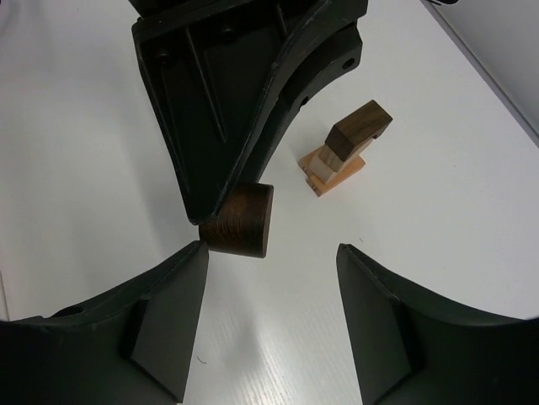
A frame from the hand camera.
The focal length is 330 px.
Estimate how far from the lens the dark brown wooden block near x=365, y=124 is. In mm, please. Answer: Approximately 320 millimetres.
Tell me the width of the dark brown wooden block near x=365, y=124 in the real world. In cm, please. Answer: Around 3.0 centimetres across.
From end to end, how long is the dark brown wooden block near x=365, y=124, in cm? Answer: Best guess, 6.6 centimetres.
